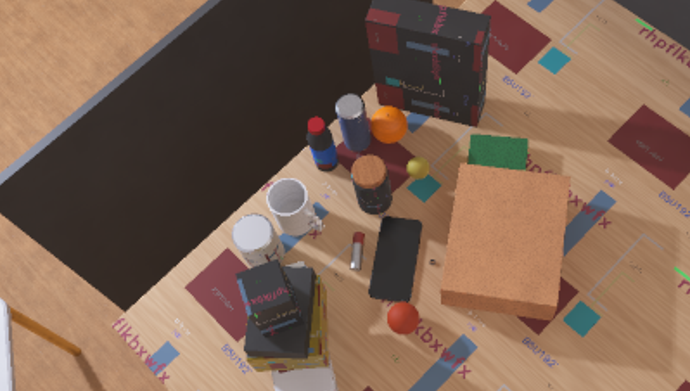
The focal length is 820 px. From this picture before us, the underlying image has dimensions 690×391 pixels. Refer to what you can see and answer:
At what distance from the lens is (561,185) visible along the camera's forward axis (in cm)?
142.3

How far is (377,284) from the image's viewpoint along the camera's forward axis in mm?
1469

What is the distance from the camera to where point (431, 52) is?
1408mm

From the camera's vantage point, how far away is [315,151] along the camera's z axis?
1512 millimetres

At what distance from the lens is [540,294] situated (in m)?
1.346

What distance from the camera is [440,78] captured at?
147.2cm

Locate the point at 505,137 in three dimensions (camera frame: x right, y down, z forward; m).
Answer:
(0.302, -0.108, 1.534)

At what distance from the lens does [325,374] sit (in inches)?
53.56

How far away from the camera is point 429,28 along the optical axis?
1364 mm

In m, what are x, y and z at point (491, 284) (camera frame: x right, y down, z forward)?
(0.246, 0.149, 1.363)

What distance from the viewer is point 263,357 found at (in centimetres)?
130.2

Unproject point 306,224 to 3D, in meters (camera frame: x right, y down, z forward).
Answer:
(-0.069, 0.053, 1.512)
